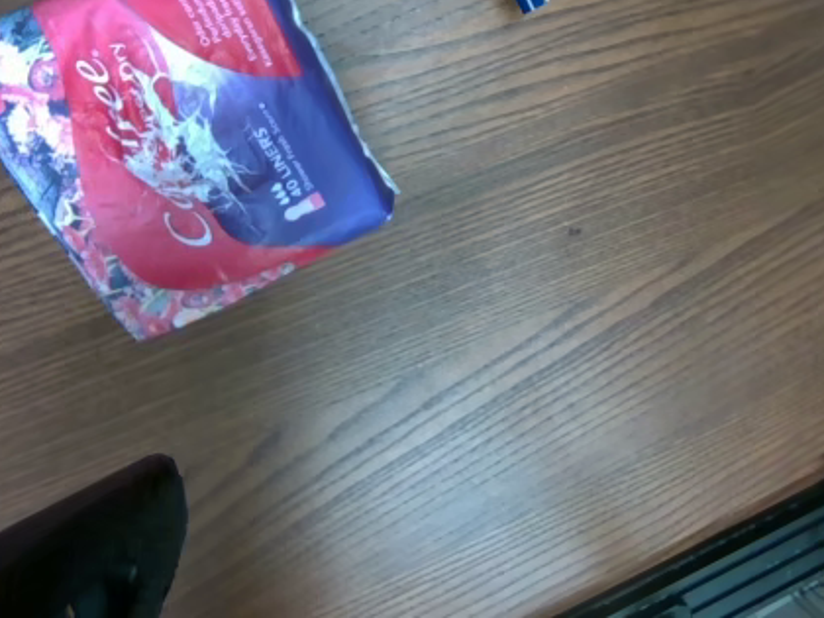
In the end effector's own frame, reaching the packet seen at <148, 95> takes a move of 130 millimeters left, 27 millimeters up and 163 millimeters forward.
